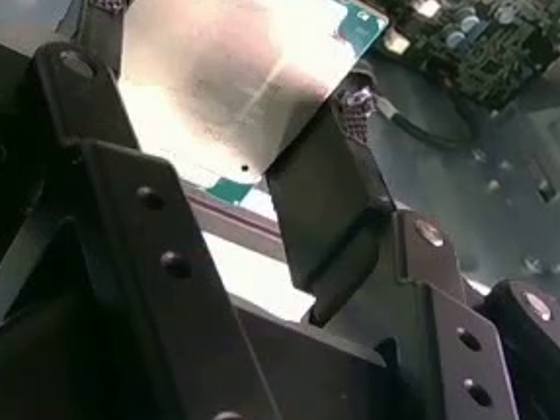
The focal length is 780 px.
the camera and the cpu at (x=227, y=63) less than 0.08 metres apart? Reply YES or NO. NO
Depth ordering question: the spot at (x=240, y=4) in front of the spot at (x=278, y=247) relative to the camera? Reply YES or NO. YES
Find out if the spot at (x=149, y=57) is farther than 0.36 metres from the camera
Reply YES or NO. NO
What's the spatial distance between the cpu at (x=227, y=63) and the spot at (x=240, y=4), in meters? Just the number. 0.012
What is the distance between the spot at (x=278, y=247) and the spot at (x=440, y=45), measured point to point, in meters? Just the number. 0.176
